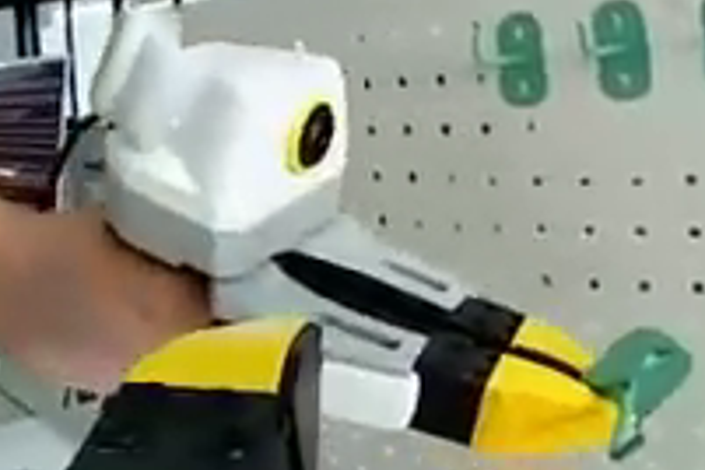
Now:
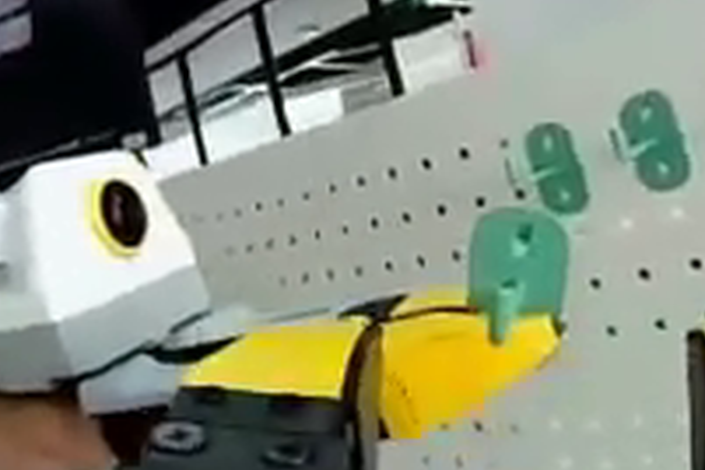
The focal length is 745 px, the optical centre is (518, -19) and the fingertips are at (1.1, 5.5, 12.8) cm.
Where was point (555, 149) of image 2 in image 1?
[524, 39]
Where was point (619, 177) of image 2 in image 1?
[579, 78]
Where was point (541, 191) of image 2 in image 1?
[502, 78]
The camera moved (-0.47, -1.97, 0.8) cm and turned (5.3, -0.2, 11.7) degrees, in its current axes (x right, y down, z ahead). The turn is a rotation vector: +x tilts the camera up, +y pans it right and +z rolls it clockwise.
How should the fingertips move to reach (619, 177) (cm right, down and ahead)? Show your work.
Same point in image 1: (579, 78)
Lens distortion: too large to triangulate
Estimated depth: about 32.6 cm
Right of the camera: about 4.5 cm
Down from the camera: about 8.9 cm
From the fingertips = (right, down, depth) - fingertips = (4.5, 8.9, 32.6) - (1.1, 5.5, 12.8) = (3.4, 3.4, 19.8) cm
Is that point where the fingertips would close? no
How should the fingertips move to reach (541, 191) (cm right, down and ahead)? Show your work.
Same point in image 1: (502, 78)
Lens distortion: too large to triangulate
Estimated depth: about 34.5 cm
Right of the camera: about 1.1 cm
Down from the camera: about 10.0 cm
From the fingertips = (right, down, depth) - fingertips = (1.1, 10.0, 34.5) - (1.1, 5.5, 12.8) = (0.0, 4.5, 21.7) cm
Is that point where the fingertips would close? no
